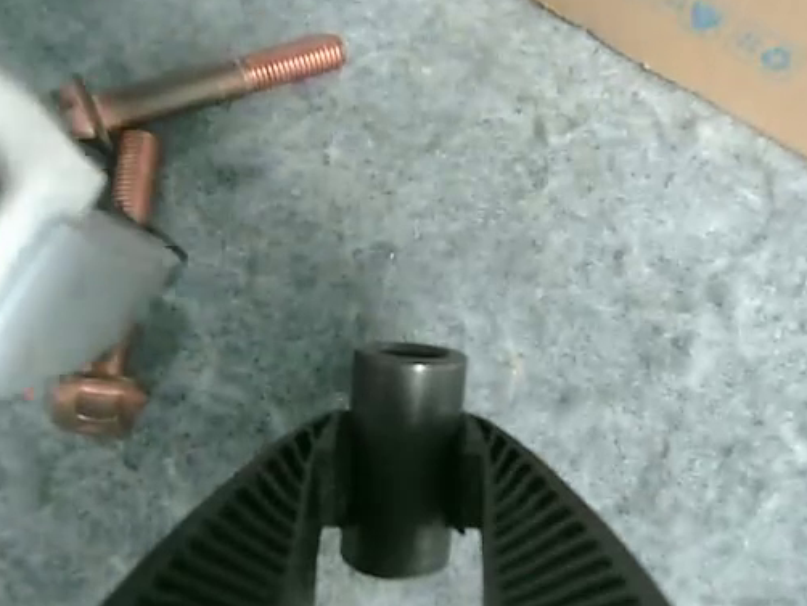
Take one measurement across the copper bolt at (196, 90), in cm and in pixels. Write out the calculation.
Actual size ≈ 7.0 cm
Opposite edges: (63, 115), (343, 63)
Apparent size = √((343 - 63)² + (115 - 63)²) = 285 px
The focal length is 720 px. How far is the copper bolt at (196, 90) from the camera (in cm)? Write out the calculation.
Distance from the camera = focal length × actual size / apparent size = 720 × 7.0 / 285 = 17.7 cm
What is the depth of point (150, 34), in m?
0.192
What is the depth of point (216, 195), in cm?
18.0
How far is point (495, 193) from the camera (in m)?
0.194
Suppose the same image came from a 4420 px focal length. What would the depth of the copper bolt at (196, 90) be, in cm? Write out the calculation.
Distance from the camera = focal length × actual size / apparent size = 4420 × 7.0 / 285 = 108.6 cm
